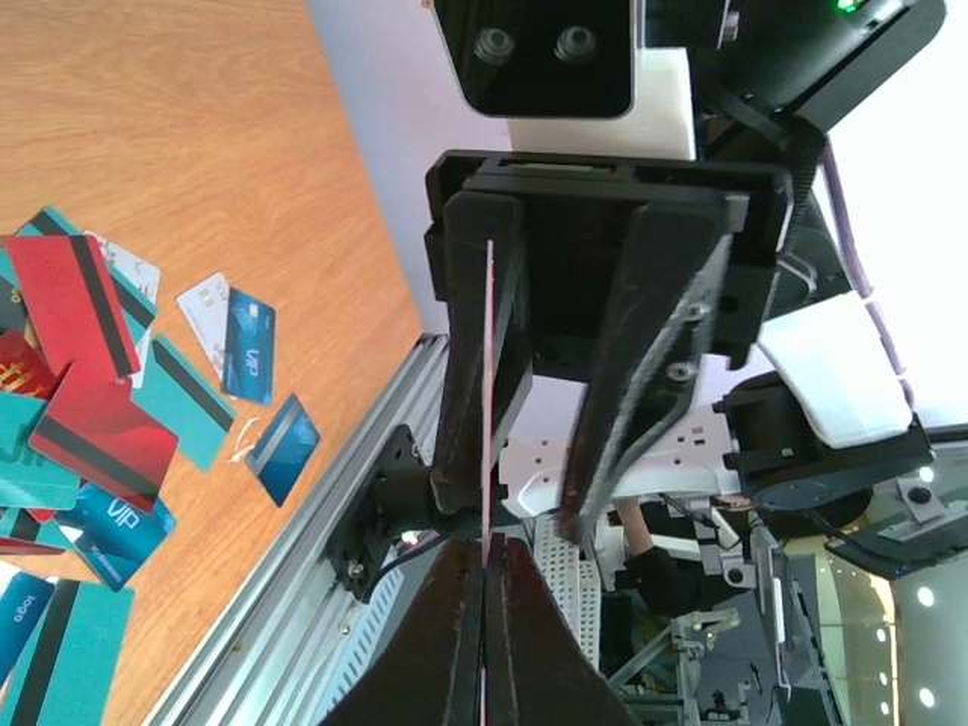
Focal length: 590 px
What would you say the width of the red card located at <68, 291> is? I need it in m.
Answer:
0.049 m
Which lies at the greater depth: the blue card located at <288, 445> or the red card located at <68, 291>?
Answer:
the blue card
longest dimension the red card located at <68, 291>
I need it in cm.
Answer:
8.0 cm
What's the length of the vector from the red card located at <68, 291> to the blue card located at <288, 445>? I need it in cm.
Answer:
20.9 cm
